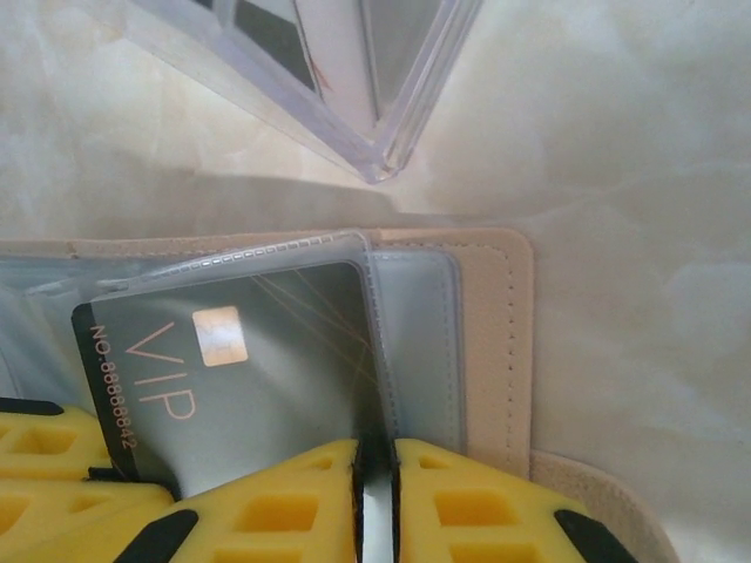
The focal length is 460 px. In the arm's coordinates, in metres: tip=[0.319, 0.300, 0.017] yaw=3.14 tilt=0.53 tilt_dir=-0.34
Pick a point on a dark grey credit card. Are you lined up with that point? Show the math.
Dark grey credit card: pixel (252, 375)
Spot straight below the gripper: (379, 460)
Error right in the image ≈ -0.024 m
Error up in the image ≈ 0.017 m
Image right, in the arm's axes = (cos(yaw), sin(yaw)) = (cos(3.14), sin(3.14)) = (-1.000, 0.002)
Image up, in the arm's axes = (-sin(yaw), cos(yaw)) = (-0.002, -1.000)
Move = error right × image right + error up × image up = -0.024 × (-1.000, 0.002) + 0.017 × (-0.002, -1.000) = (0.024, -0.017) m
Goal = tip + move = (0.319, 0.300) + (0.024, -0.017) = (0.343, 0.283) m
Length of the move = √(0.024² + (-0.017)²) = 0.029 m
Lined up (within 0.02 m)? 0.029 ≥ 0.02, so no
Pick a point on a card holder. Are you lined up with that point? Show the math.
Card holder: pixel (499, 340)
Spot straight below the gripper: (379, 460)
Error right in the image ≈ 0.021 m
Error up in the image ≈ 0.028 m
Image right, in the arm's axes = (cos(yaw), sin(yaw)) = (cos(3.14), sin(3.14)) = (-1.000, 0.002)
Image up, in the arm's axes = (-sin(yaw), cos(yaw)) = (-0.002, -1.000)
Move = error right × image right + error up × image up = 0.021 × (-1.000, 0.002) + 0.028 × (-0.002, -1.000) = (-0.021, -0.028) m
Goal = tip + move = (0.319, 0.300) + (-0.021, -0.028) = (0.298, 0.272) m
Length of the move = √((-0.021)² + (-0.028)²) = 0.035 m
Lined up (within 0.02 m)? 0.035 ≥ 0.02, so no
